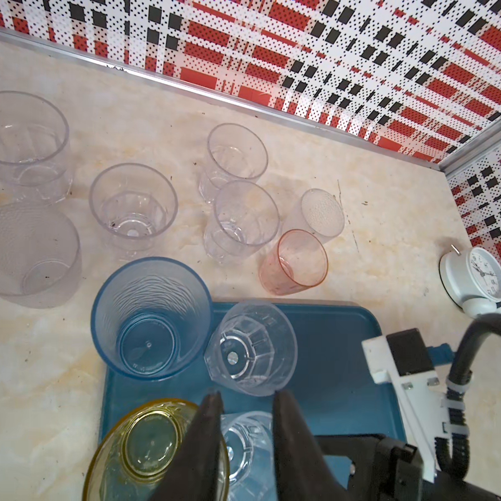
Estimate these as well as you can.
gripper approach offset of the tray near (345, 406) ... 189 mm
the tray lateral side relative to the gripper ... right
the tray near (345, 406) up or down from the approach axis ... down
